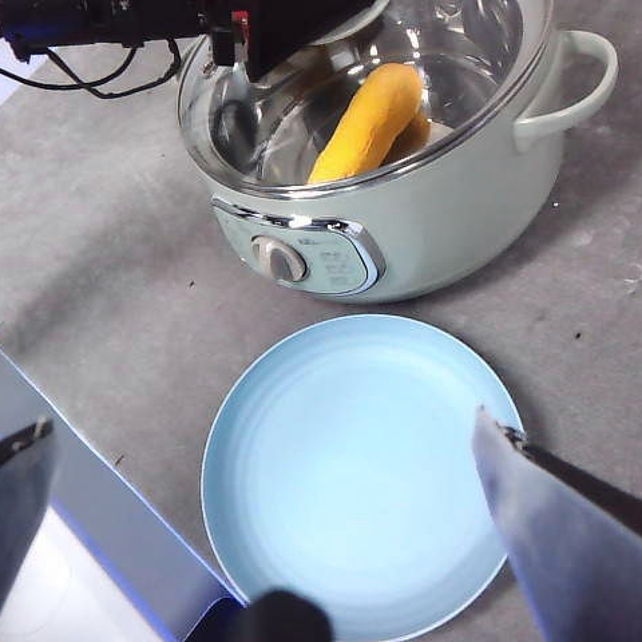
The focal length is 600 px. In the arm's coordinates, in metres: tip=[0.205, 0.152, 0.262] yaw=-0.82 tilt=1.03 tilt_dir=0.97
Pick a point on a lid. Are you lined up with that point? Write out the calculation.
Lid: pixel (256, 137)
Where the gripper would land, going straight down: (415, 619)
Error right in the image ≈ -0.071 m
Error up in the image ≈ 0.337 m
Image right, in the arm's axes = (cos(yaw), sin(yaw)) = (cos(-0.82), sin(-0.82)) = (0.682, -0.731)
Image up, in the arm's axes = (-sin(yaw), cos(yaw)) = (0.731, 0.682)
Move = error right × image right + error up × image up = -0.071 × (0.682, -0.731) + 0.337 × (0.731, 0.682) = (0.198, 0.282) m
New position = tip + move = (0.205, 0.152) + (0.198, 0.282) = (0.403, 0.434) m
Distance to move = √(0.198² + 0.282²) = 0.345 m
Lined up (within 0.02 m)? 0.345 ≥ 0.02, so no
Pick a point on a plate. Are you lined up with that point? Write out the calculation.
Plate: pixel (343, 495)
Where the gripper would land, going straight down: (415, 619)
Error right in the image ≈ -0.036 m
Error up in the image ≈ 0.072 m
Image right, in the arm's axes = (cos(yaw), sin(yaw)) = (cos(-0.82), sin(-0.82)) = (0.682, -0.731)
Image up, in the arm's axes = (-sin(yaw), cos(yaw)) = (0.731, 0.682)
Move = error right × image right + error up × image up = -0.036 × (0.682, -0.731) + 0.072 × (0.731, 0.682) = (0.028, 0.075) m
New position = tip + move = (0.205, 0.152) + (0.028, 0.075) = (0.233, 0.227) m
Distance to move = √(0.028² + 0.075²) = 0.080 m
Lined up (within 0.02 m)? 0.080 ≥ 0.02, so no
